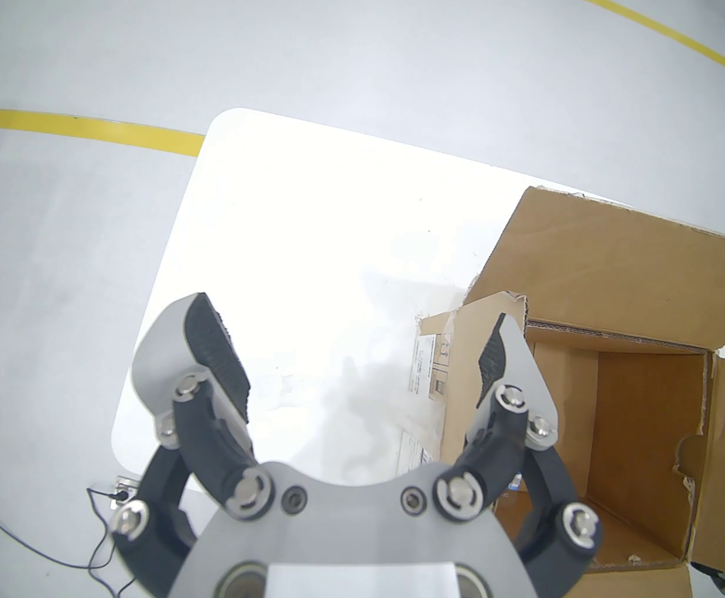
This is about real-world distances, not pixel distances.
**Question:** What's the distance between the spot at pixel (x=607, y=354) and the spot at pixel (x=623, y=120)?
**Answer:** Just about 1512 mm.

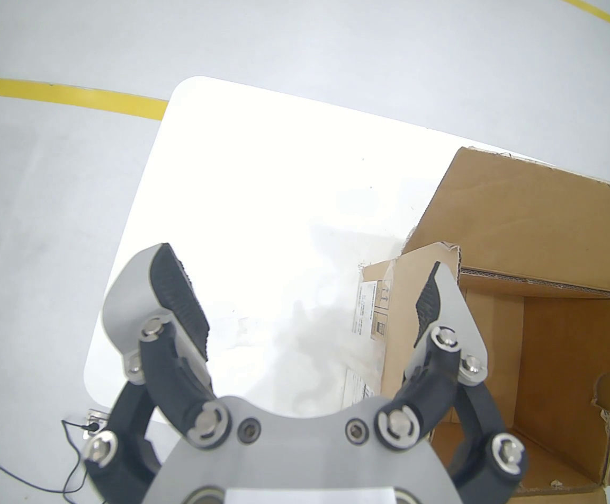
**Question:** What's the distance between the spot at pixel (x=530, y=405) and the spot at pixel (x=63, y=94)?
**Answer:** Just about 1902 mm.

